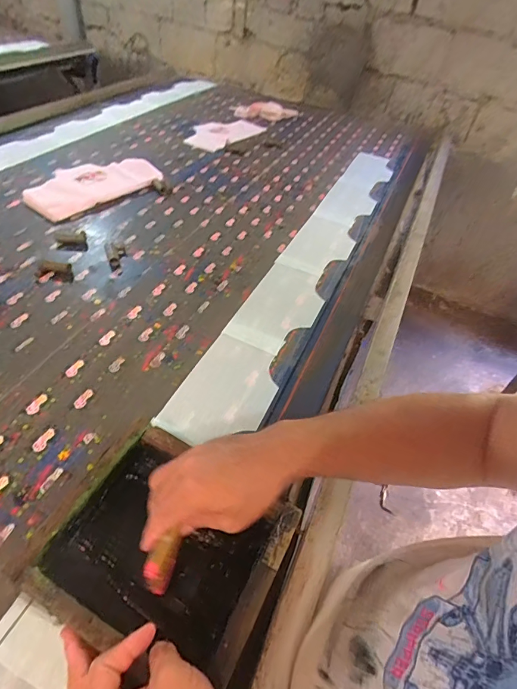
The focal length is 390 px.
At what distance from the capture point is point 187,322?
71.4 cm

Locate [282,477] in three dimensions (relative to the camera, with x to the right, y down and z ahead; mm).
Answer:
(22, 125, 367)

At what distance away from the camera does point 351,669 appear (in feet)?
1.014

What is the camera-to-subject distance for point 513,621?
0.247 meters

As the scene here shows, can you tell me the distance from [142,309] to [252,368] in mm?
244

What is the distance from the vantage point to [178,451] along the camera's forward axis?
1.606 feet

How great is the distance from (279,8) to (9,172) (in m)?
1.935

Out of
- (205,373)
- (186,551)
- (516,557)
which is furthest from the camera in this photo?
(205,373)

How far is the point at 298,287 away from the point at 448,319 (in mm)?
2019

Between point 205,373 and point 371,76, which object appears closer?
point 205,373

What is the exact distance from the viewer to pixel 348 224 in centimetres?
104.1

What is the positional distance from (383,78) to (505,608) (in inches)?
104.42

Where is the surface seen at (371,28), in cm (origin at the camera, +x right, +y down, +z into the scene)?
(59.8, -167.0, 207.0)

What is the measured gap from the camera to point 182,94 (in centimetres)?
170.9

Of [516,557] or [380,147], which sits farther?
[380,147]

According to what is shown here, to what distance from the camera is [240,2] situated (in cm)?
219.6

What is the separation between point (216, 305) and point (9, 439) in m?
0.399

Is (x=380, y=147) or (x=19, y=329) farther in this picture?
(x=380, y=147)

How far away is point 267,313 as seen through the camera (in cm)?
73.7

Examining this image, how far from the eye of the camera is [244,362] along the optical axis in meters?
0.657

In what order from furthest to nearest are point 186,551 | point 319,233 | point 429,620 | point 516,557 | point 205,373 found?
1. point 319,233
2. point 205,373
3. point 186,551
4. point 429,620
5. point 516,557

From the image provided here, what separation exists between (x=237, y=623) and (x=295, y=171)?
1193 millimetres

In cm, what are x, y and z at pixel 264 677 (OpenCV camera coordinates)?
(0.6, 32.9, 38.8)
